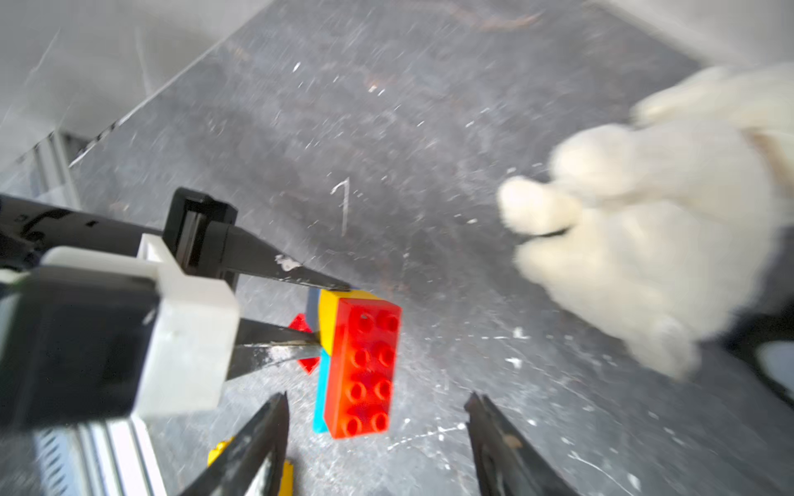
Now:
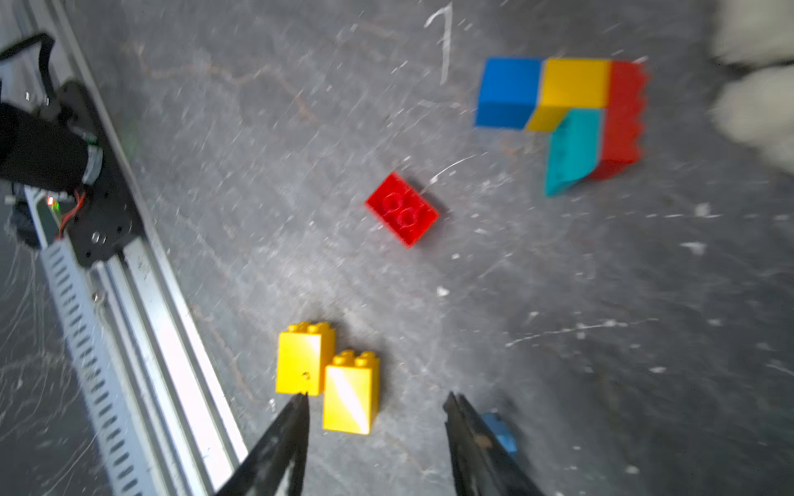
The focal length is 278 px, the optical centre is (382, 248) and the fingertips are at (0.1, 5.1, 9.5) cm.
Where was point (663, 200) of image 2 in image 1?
[492, 325]
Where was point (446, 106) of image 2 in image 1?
[344, 254]
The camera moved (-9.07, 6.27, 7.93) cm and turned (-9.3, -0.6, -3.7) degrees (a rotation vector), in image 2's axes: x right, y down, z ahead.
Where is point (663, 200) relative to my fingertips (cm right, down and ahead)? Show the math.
In image 1: (492, 325)
Lens distortion: small
Without the rotation = (492, 325) rotated by (9.3, 0.6, 3.7) degrees = (488, 285)
Parallax in x = 488 - 663 = -175 px
Pixels from centre = 488 - 382 = 106 px
Depth = (focal length * move right - pixels from centre * move ahead) / parallax = (278 * (-9.07) - 106 * 7.93) / (-175) = (-2521.46 - 840.58) / (-175) = -3362.04 / (-175) = 19.2 cm
Right of the camera ~ 19.5 cm
Down from the camera ~ -3.1 cm
Offset = (right, down, depth) - fingertips = (19.5, -3.1, 19.2) - (0.1, 5.1, 9.5) = (19.4, -8.2, 9.7) cm
If I closed now, would that point be between the fingertips? no
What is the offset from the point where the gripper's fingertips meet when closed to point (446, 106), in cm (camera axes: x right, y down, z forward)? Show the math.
In image 1: (344, 254)
Lens distortion: small, but non-square pixels can throw off triangulation
Depth ~ 23.0 cm
Right of the camera ~ 5.3 cm
Down from the camera ~ -11.0 cm
Offset = (right, down, depth) - fingertips = (5.3, -11.0, 23.0) - (0.1, 5.1, 9.5) = (5.2, -16.1, 13.5) cm
If I closed now, would that point be between the fingertips? no
